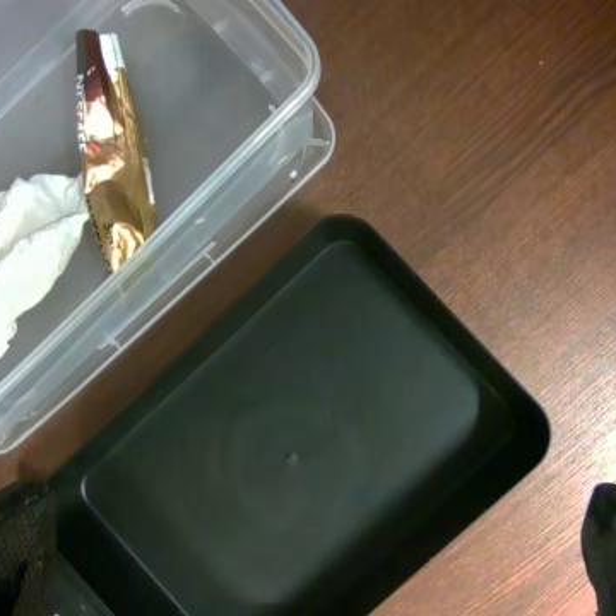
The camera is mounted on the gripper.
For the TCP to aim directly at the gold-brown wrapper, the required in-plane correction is 4.9 in left and 1.2 in up.
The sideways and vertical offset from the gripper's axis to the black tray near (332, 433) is 0.4 in right and 6.1 in down.
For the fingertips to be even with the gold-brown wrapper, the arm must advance 10.6 in.
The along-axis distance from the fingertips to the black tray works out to 8.7 in.
